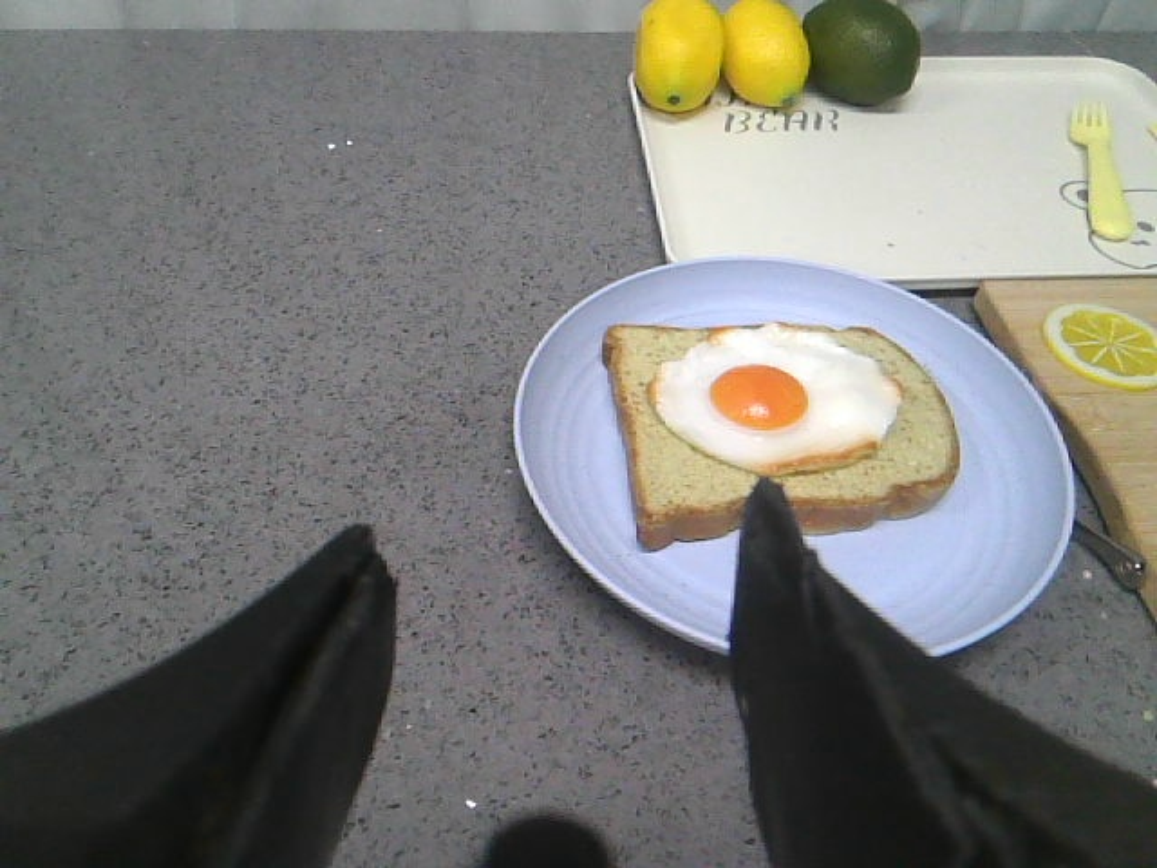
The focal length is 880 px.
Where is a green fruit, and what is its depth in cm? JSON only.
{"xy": [861, 40], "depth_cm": 59.1}
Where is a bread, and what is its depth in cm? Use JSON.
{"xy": [689, 496], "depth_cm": 34.8}
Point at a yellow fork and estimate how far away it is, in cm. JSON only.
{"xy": [1091, 131], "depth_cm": 59.2}
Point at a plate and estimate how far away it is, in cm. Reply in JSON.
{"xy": [950, 574], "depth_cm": 34.7}
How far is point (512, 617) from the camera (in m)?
0.336
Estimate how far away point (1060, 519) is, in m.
0.340
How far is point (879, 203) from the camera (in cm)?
54.2
